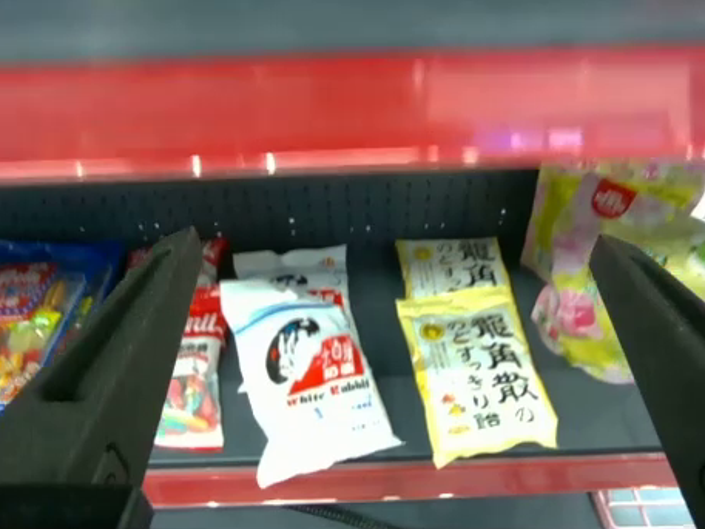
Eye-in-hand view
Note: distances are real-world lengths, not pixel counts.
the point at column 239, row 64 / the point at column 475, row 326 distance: 42.9 centimeters
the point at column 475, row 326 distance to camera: 54.5 centimeters
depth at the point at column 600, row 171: 49.9 centimeters
